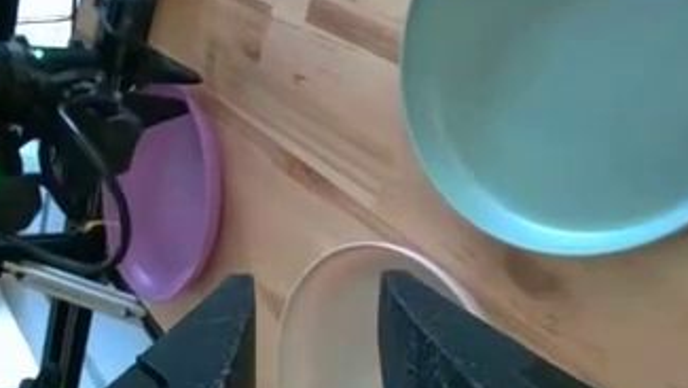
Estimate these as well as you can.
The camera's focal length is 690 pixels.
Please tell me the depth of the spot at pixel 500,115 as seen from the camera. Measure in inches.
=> The spot at pixel 500,115 sits about 14.3 in away.
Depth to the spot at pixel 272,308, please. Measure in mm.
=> Depth: 510 mm.
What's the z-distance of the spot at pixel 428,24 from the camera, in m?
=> Close to 0.380 m.
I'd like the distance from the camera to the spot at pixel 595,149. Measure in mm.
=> It's about 328 mm away.
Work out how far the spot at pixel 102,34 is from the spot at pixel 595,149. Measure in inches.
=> ~12.4 in
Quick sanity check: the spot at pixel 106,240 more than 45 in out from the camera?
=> No
